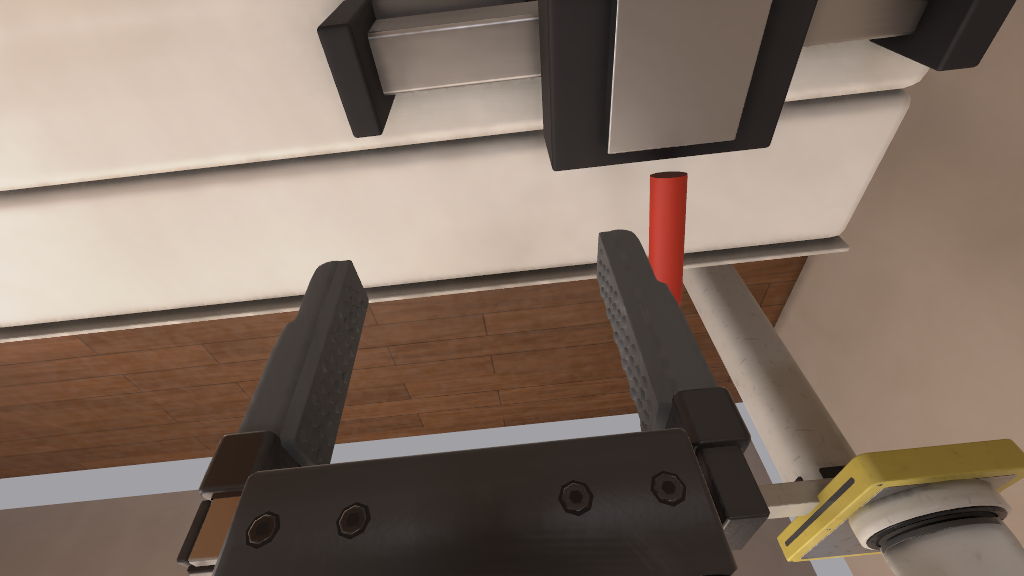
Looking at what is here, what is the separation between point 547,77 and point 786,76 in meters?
0.107

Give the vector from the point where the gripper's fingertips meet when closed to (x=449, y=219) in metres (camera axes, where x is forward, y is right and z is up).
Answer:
(0.195, -0.036, 0.044)

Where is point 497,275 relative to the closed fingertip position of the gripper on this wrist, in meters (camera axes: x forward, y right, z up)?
(0.243, -0.002, 0.004)

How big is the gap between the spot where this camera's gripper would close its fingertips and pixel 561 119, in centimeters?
11.0

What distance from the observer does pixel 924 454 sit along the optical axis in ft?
1.450

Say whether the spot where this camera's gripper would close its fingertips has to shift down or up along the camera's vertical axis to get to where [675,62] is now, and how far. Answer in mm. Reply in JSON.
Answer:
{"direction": "up", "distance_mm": 87}

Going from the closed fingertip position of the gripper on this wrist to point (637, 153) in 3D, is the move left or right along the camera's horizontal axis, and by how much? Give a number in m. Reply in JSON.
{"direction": "right", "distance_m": 0.072}

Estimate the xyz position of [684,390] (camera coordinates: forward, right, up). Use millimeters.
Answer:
(83, 32, -19)

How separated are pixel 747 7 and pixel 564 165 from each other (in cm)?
9.5

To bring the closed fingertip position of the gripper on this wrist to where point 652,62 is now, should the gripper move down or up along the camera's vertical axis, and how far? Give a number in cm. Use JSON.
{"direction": "up", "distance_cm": 8.6}

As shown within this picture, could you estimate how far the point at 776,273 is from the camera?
65.26 inches

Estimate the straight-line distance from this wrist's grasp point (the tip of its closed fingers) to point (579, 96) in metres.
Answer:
0.113

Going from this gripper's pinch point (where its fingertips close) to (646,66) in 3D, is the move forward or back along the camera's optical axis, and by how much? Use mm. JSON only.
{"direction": "forward", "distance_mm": 53}

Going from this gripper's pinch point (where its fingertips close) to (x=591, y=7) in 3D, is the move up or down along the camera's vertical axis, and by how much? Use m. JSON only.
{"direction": "up", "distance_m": 0.105}

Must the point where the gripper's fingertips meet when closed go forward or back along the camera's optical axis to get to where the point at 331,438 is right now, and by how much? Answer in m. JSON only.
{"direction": "back", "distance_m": 0.031}

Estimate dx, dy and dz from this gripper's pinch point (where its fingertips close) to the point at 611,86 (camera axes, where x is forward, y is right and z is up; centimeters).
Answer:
(5.9, 5.2, 7.9)

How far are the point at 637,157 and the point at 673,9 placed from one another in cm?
6.7

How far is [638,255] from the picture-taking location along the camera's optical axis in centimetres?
11.4

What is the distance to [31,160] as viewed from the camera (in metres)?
0.276

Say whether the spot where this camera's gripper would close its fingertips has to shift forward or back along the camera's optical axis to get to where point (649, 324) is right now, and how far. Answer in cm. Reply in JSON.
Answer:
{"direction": "back", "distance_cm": 3.3}
